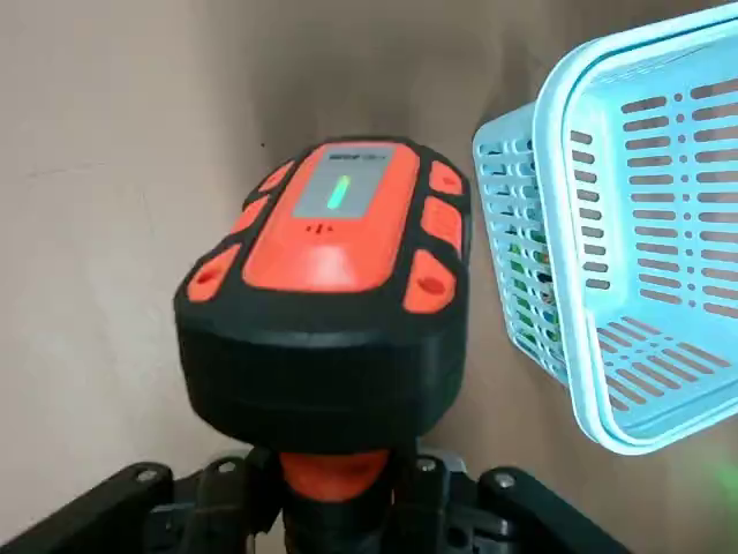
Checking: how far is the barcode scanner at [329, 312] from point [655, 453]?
Just about 71.1 centimetres.

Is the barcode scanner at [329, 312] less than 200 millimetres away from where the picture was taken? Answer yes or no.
Yes

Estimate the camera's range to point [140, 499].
Around 10.1 centimetres.

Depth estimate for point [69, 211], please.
The camera is 38.3 centimetres from point [69, 211].

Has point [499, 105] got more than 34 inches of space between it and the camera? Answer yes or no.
No

